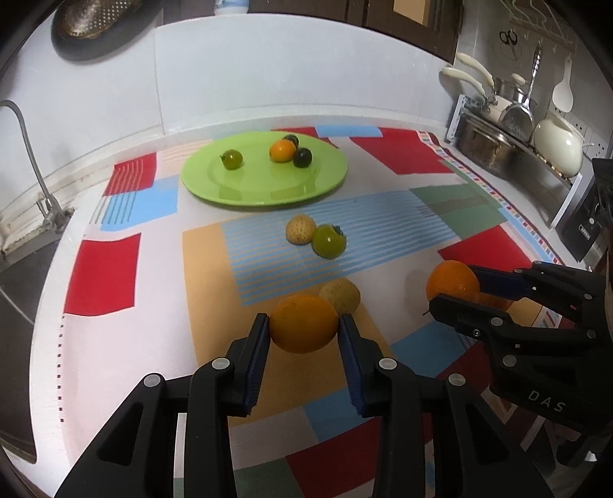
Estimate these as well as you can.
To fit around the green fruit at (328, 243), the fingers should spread 3 centimeters.
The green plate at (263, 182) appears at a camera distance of 27 centimeters.
